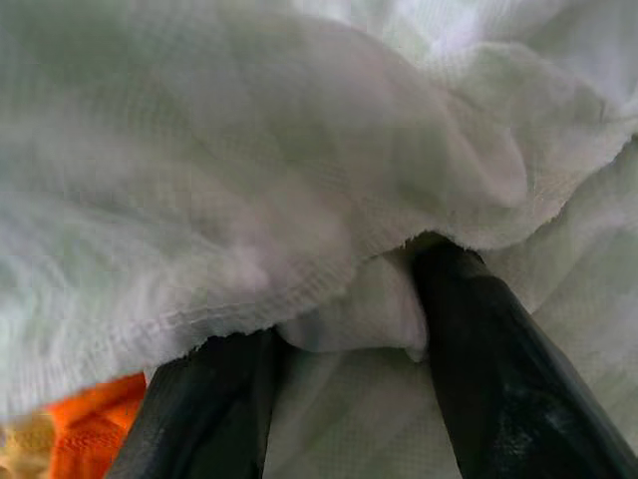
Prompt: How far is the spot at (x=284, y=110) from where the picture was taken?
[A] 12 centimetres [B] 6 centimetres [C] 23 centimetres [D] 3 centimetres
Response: [B]

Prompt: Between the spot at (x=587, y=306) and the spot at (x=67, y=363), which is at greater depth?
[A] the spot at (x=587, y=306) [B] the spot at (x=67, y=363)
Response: [A]

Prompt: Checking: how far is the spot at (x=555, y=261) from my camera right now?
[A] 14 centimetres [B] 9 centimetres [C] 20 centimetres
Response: [B]

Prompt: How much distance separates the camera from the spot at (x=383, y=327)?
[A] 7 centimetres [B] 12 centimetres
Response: [A]

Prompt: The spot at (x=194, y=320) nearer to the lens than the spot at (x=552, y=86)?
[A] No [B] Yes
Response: [B]

